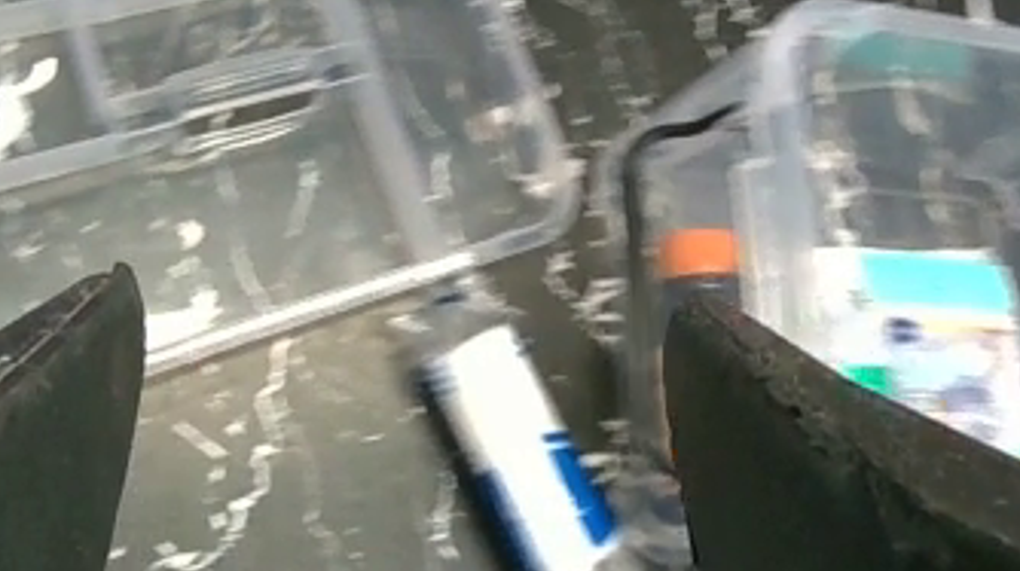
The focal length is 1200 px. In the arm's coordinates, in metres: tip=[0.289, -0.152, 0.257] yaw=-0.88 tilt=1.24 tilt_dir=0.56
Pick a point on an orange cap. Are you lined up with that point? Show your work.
Orange cap: at (700, 248)
Where the gripper would land, going straight down: (128, 477)
Gap right in the image ~ 0.181 m
Gap up in the image ~ 0.079 m
Image right, in the arm's axes = (cos(yaw), sin(yaw)) = (cos(-0.88), sin(-0.88)) = (0.637, -0.771)
Image up, in the arm's axes = (-sin(yaw), cos(yaw)) = (0.771, 0.637)
Move = gap right * image right + gap up * image up = 0.181 * (0.637, -0.771) + 0.079 * (0.771, 0.637) = (0.176, -0.089) m
New position = tip + move = (0.289, -0.152) + (0.176, -0.089) = (0.465, -0.241) m
Length of the move = sqrt(0.176**2 + (-0.089)**2) = 0.197 m
Lined up (within 0.02 m)? 0.197 >= 0.02, so no
